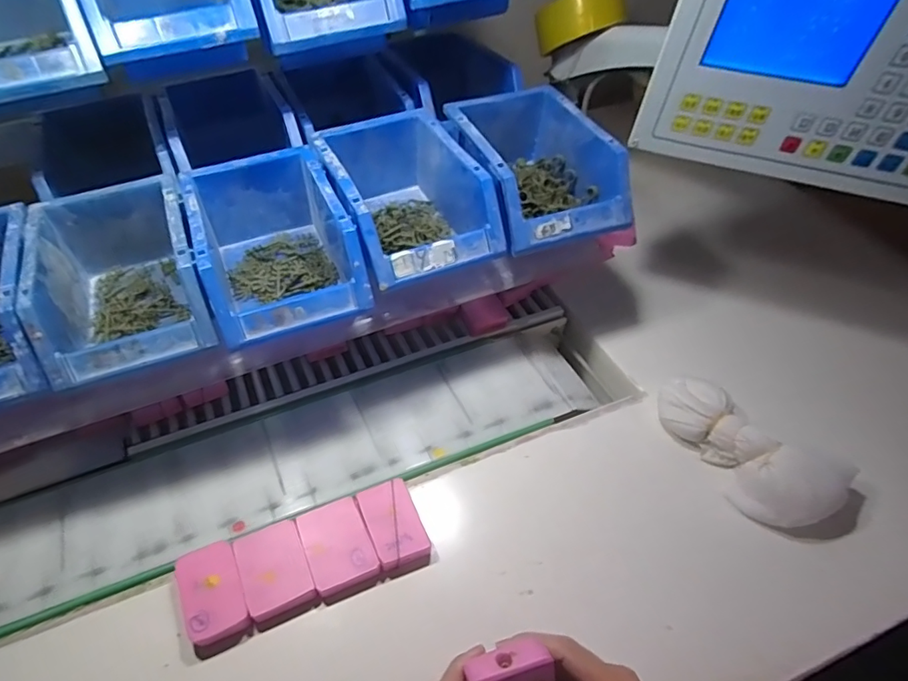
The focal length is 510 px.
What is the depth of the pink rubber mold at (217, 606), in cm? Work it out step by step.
Edge pixels: (198, 549), (224, 649)
Actual size ≈ 8.2 cm
Size in the image = sqrt((224 - 198)^2 + (649 - 549)^2) = 103 px
Distance from the camera = focal length * actual size / size in the image = 510 * 8.2 / 103 = 40.6 cm
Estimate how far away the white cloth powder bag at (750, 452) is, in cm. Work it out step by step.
Edge pixels: (658, 393), (846, 505)
Actual size ≈ 20.0 cm
Size in the image = sqrt((846 - 658)^2 + (505 - 393)^2) = 219 px
Distance from the camera = focal length * actual size / size in the image = 510 * 20.0 / 219 = 46.6 cm
